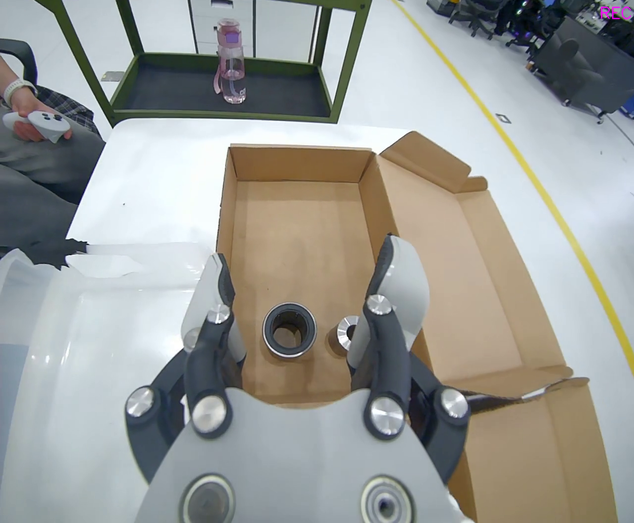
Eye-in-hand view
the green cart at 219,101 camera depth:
75.1cm
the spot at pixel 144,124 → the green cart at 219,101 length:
41.7cm
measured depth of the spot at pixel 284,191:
37.6cm
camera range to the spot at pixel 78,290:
27.8cm
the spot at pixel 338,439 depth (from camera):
5.3cm
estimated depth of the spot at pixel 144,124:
41.9cm
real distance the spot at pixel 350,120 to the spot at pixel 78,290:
154.6cm
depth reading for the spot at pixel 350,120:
144.8cm
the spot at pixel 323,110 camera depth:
78.7cm
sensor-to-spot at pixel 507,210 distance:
129.5cm
